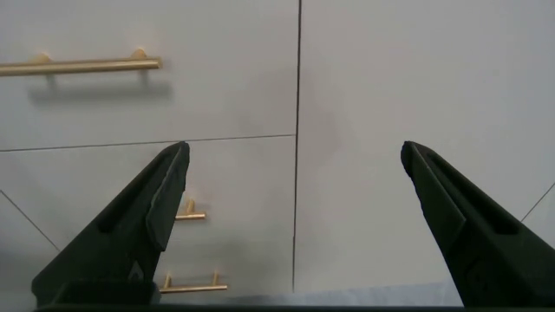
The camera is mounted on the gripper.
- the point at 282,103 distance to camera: 314 mm
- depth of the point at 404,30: 267 mm
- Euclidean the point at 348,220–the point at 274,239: 138 mm
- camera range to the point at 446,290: 673 mm
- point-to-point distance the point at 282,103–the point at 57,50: 216 mm
